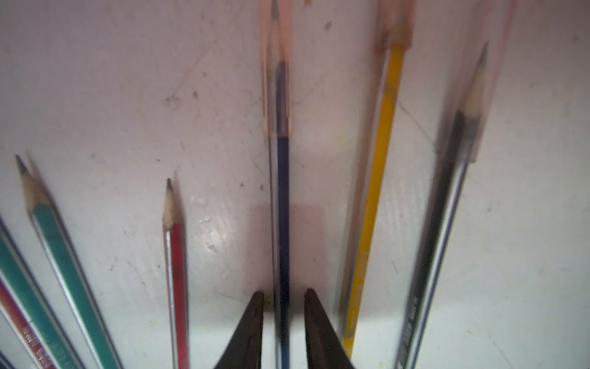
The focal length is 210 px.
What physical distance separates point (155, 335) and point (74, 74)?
0.374ft

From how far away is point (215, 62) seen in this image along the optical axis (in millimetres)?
70

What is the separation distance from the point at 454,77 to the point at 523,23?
23 mm

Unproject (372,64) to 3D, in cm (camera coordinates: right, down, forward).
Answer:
(2.9, -3.7, 6.9)

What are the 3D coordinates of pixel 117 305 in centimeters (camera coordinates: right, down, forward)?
(-8.2, 5.5, 10.1)

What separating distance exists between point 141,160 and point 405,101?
10.0 centimetres

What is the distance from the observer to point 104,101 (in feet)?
0.24

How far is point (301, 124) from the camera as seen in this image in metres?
0.07

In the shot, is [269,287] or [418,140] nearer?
[418,140]

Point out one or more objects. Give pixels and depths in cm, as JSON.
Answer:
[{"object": "pinkish protective cover", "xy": [269, 96], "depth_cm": 7.1}, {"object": "dark blue pencil", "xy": [283, 208], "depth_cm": 8.1}, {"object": "yellow pencil", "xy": [380, 159], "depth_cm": 7.6}, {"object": "black pencil", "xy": [446, 208], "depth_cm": 8.2}]

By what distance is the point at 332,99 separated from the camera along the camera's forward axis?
0.239 feet

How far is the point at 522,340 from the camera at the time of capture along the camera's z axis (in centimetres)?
10.0

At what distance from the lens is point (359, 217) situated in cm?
8.4

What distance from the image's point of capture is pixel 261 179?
0.268 feet

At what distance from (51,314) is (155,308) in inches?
2.11

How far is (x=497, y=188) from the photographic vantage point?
0.261 feet

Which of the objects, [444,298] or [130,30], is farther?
[444,298]
